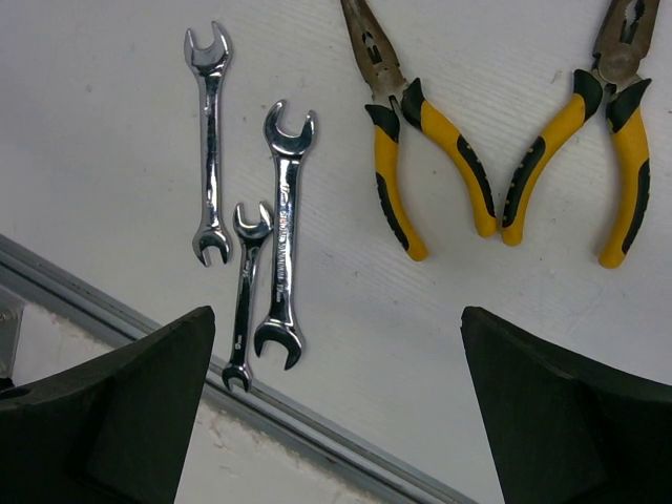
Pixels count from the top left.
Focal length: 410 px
Which is nearer in depth, point (143, 413) or the pliers located at (390, 181)? -> Point (143, 413)
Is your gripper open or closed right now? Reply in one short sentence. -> My gripper is open.
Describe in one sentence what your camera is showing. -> Several hand tools, some of them shiny metal and some with yellow and black handles, lie on a pale surface beneath the dark fingers of a gripper.
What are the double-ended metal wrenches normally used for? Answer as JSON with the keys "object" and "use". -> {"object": "wrench", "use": "tightening and loosening nuts and bolts"}
